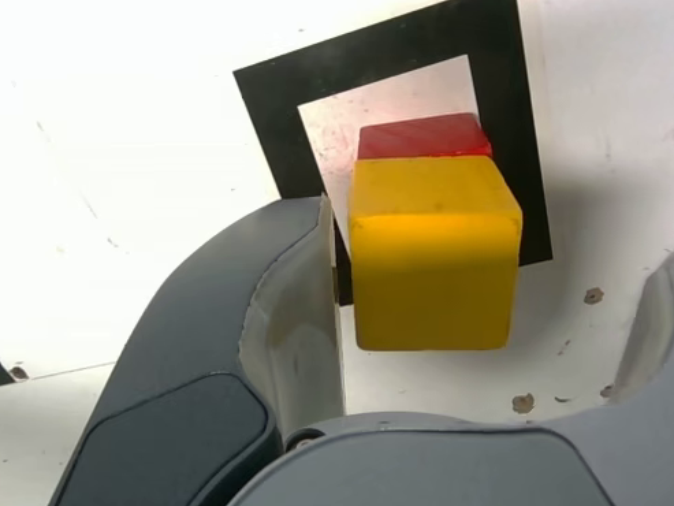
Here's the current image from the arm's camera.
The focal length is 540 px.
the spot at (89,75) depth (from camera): 0.19 m
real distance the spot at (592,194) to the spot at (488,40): 0.07 m
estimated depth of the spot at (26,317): 0.25 m
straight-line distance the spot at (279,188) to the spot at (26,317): 0.14 m
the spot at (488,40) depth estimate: 0.18 m
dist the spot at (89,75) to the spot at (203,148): 0.05 m
